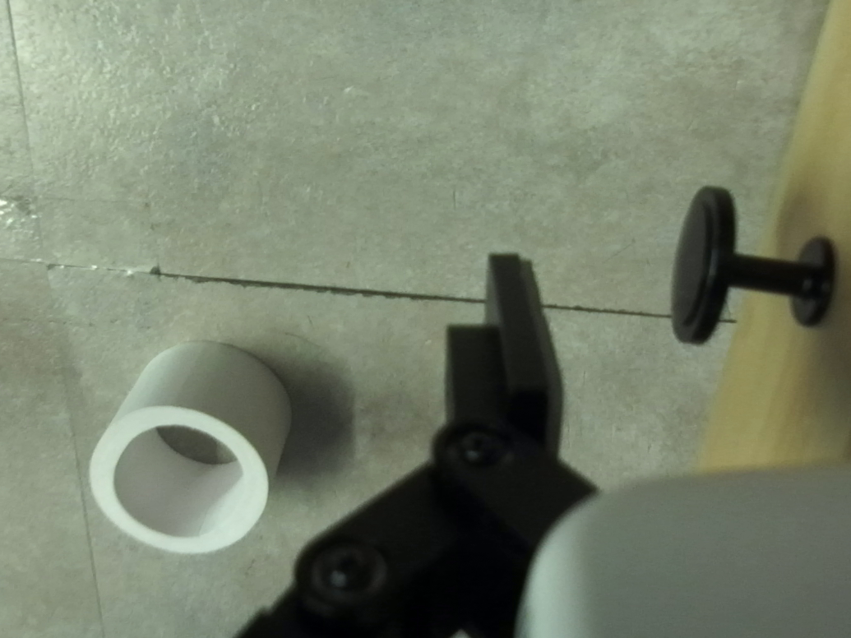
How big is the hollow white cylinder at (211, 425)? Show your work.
Physical span ≈ 7.6 cm
Edge pixels: (140, 540), (255, 357)
Span in pixels = √((255 − 140)² + (540 − 357)²) = 216 px
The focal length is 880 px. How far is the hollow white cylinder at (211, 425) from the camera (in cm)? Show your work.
Distance = focal length × physical span / span in pixels = 880 × 7.6 / 216 = 31.0 cm
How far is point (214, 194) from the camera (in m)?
0.298
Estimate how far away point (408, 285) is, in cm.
30.8
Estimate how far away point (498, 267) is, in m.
0.139
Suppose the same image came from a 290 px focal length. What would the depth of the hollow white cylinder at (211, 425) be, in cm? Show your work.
Distance = focal length × physical span / span in pixels = 290 × 7.6 / 216 = 10.2 cm
